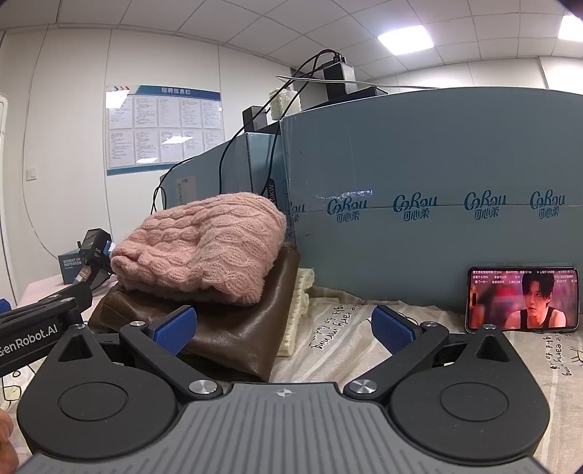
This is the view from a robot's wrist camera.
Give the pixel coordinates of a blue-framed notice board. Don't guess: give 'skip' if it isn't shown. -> x=164, y=128
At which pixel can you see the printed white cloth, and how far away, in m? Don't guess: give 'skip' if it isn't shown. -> x=339, y=328, 0.28 meters
